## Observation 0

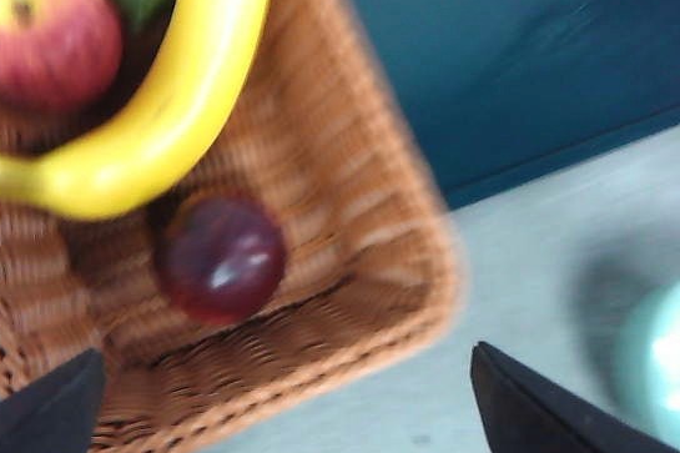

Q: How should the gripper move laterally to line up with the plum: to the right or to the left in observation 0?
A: Left.
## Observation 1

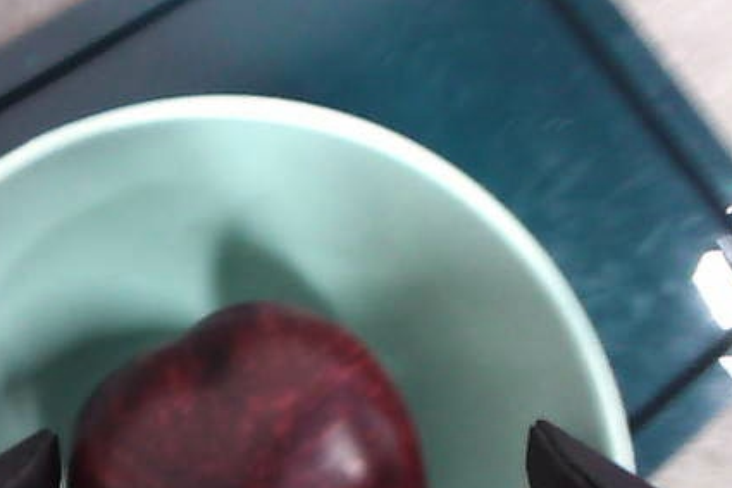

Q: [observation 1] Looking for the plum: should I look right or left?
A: Left.
